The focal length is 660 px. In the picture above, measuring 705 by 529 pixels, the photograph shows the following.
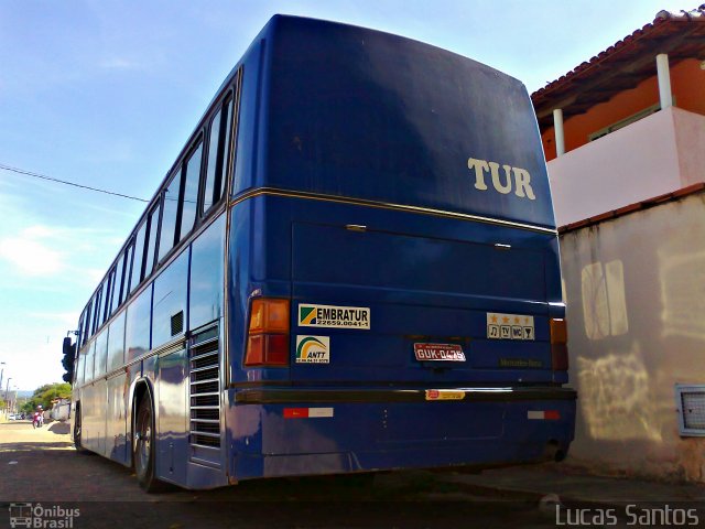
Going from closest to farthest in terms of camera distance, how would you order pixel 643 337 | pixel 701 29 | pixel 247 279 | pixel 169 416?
pixel 247 279 → pixel 169 416 → pixel 643 337 → pixel 701 29

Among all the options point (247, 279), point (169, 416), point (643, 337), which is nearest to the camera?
point (247, 279)

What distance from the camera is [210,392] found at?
4566mm

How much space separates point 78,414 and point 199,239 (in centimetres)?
1043

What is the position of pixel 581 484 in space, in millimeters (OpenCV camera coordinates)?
(2286, 2198, 6570)

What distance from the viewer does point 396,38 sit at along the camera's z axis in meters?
5.19

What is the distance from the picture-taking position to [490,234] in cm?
513

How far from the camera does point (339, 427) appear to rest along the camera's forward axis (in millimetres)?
4160

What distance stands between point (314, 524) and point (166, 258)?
295 cm

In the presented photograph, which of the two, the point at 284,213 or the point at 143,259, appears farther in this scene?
the point at 143,259

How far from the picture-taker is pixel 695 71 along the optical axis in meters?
10.8

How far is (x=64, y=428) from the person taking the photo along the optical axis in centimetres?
3322

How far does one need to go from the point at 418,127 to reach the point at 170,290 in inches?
109

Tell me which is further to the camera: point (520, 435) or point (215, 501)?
point (215, 501)

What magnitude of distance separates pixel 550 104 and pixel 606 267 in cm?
563

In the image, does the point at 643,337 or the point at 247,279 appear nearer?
the point at 247,279

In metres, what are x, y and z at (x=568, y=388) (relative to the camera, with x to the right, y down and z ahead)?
(1.73, 0.99, 5.24)

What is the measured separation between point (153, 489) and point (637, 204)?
5853 mm

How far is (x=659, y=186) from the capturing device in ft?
30.9

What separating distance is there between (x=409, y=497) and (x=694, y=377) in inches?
115

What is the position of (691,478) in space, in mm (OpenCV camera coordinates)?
(3164, 2001, 6137)

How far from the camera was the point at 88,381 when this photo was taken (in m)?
12.3

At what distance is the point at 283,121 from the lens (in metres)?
4.49
